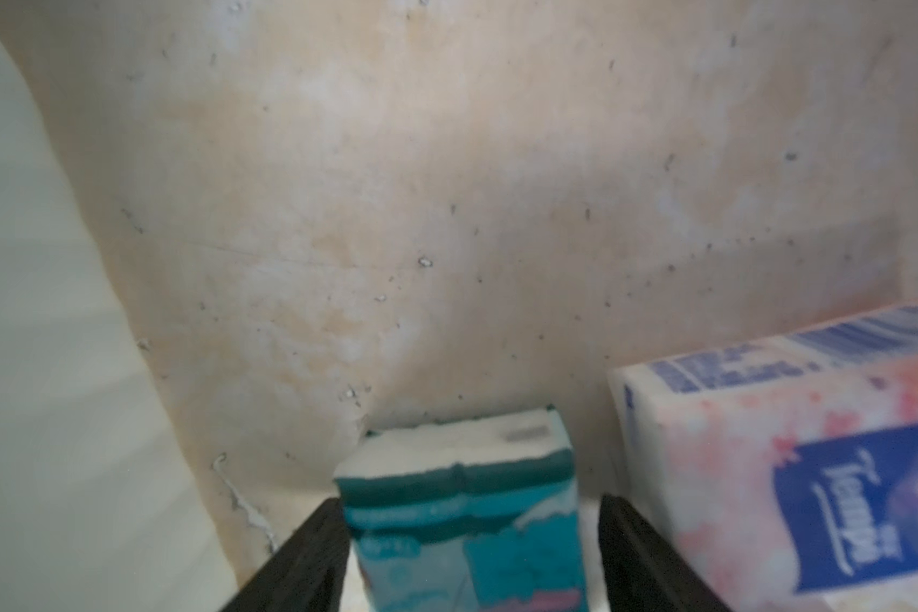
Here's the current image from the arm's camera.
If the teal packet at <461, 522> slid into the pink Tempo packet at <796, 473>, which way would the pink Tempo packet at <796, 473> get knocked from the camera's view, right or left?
Right.
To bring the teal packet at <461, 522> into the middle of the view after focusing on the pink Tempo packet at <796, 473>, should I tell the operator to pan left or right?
Left.
